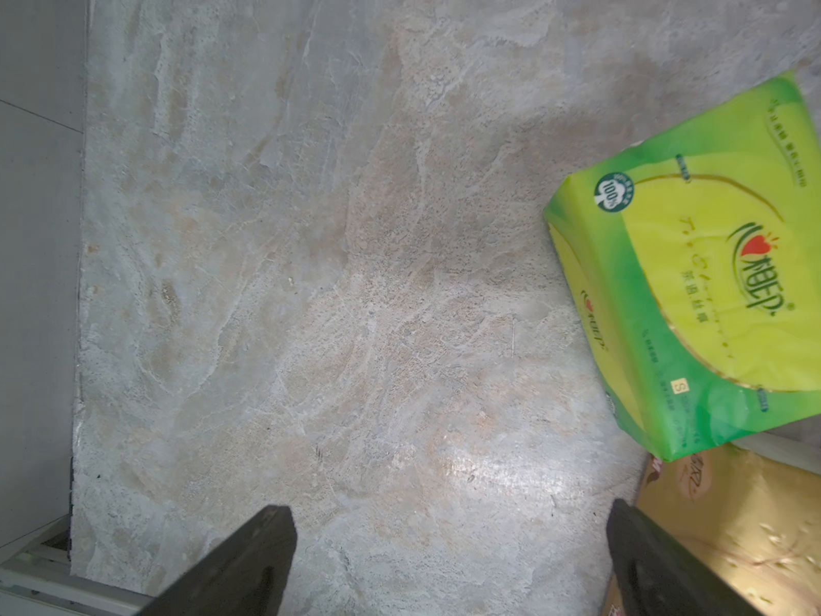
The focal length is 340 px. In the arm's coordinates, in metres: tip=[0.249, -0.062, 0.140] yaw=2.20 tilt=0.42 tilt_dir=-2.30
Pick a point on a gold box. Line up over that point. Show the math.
Gold box: pixel (784, 538)
Spot straight below the gripper: (473, 390)
Gap right in the image ≈ 0.129 m
Gap up in the image ≈ -0.035 m
Image right, in the arm's axes = (cos(yaw), sin(yaw)) = (cos(2.20), sin(2.20)) = (-0.589, 0.808)
Image up, in the arm's axes = (-sin(yaw), cos(yaw)) = (-0.808, -0.589)
Move = gap right × image right + gap up × image up = 0.129 × (-0.589, 0.808) + (-0.035) × (-0.808, -0.589) = (-0.048, 0.125) m
New position = tip + move = (0.249, -0.062) + (-0.048, 0.125) = (0.201, 0.063) m
Length of the move = √((-0.048)² + 0.125²) = 0.134 m
Lined up already (within 0.02 m)? 0.134 ≥ 0.02, so no
